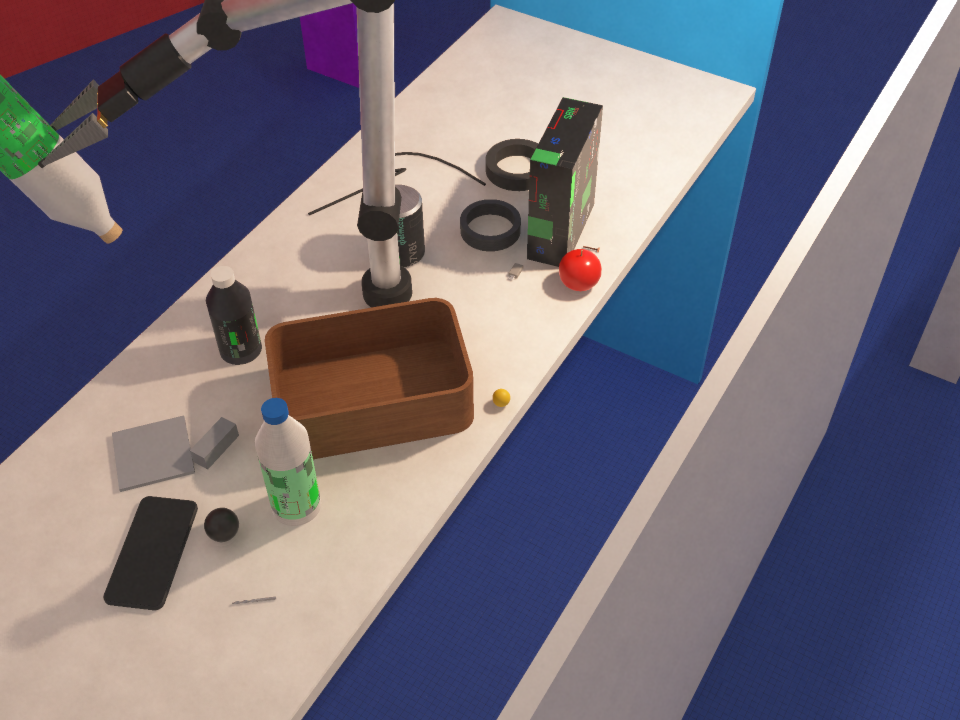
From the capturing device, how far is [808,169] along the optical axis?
3.165 metres

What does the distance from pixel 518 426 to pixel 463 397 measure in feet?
3.640

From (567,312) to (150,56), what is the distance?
0.676 meters

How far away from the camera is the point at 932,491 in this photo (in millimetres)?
2450

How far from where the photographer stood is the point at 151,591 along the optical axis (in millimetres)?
1361

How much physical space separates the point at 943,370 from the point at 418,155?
56.55 inches

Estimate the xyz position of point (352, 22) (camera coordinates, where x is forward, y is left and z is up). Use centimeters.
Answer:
(325.6, 36.7, 97.2)

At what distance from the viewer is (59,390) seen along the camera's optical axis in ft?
8.709

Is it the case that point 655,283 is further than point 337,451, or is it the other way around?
point 655,283

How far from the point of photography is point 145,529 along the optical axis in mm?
1419

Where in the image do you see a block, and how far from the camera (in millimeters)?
(214, 443), 1486 millimeters

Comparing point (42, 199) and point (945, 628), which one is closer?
point (42, 199)

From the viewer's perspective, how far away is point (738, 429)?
1173mm

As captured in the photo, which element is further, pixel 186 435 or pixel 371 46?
pixel 186 435

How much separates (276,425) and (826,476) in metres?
1.548

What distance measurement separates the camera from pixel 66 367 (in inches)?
106.36

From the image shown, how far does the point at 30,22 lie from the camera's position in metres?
3.420

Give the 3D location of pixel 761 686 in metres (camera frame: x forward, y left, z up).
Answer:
(2.159, -0.537, -0.623)
